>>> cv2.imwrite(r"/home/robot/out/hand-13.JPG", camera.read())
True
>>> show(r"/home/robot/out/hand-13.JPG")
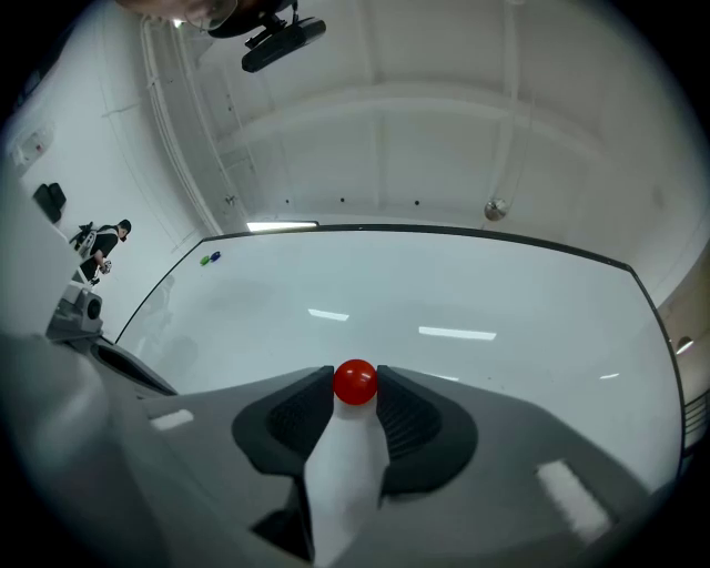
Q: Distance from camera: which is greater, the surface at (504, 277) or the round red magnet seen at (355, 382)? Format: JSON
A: {"value": "surface at (504, 277)"}
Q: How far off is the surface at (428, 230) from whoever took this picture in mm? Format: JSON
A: {"value_mm": 229}
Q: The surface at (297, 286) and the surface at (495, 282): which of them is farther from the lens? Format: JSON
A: {"value": "surface at (297, 286)"}
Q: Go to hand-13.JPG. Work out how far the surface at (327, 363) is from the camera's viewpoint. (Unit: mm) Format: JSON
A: {"value_mm": 127}
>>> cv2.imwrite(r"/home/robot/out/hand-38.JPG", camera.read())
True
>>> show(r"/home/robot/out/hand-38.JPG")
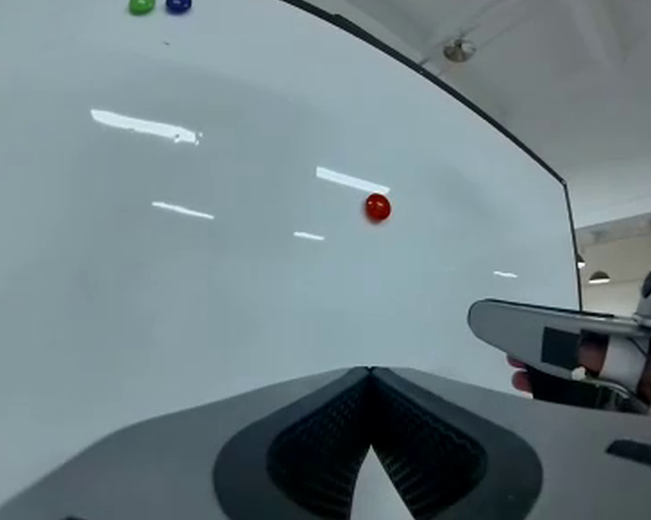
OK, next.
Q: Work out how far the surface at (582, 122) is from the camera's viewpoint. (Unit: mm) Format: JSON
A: {"value_mm": 1714}
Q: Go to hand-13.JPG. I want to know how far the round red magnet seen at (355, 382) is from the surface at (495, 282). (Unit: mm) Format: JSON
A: {"value_mm": 166}
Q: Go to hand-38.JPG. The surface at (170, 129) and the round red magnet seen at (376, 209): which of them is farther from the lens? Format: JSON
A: {"value": "round red magnet seen at (376, 209)"}
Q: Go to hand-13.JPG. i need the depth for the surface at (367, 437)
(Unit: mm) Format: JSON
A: {"value_mm": 85}
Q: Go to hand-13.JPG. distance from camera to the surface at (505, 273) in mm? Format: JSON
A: {"value_mm": 149}
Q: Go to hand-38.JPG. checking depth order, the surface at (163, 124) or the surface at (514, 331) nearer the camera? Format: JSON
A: {"value": "surface at (514, 331)"}
